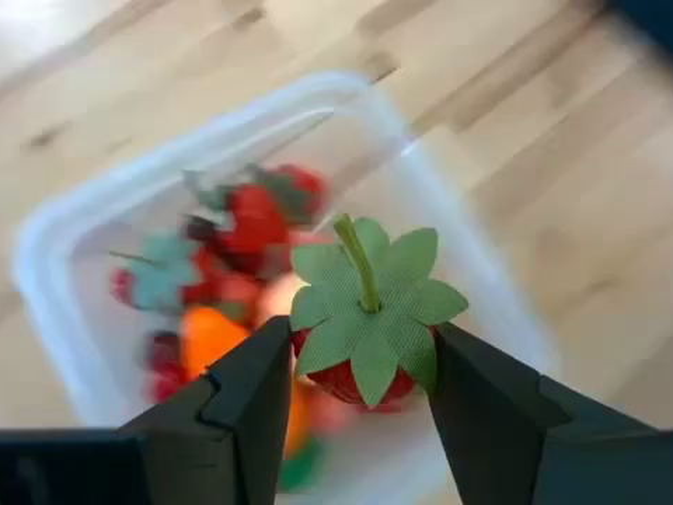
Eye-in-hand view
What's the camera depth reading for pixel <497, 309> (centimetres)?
22.8 centimetres

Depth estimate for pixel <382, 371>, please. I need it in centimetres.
9.7 centimetres

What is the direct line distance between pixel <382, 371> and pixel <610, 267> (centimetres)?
19.3 centimetres

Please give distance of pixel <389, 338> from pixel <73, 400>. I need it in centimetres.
16.9 centimetres

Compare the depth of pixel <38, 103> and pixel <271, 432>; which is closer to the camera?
pixel <271, 432>

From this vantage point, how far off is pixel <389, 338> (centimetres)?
10.1 centimetres

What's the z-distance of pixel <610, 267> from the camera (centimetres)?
23.8 centimetres

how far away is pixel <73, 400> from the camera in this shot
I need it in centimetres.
19.7 centimetres

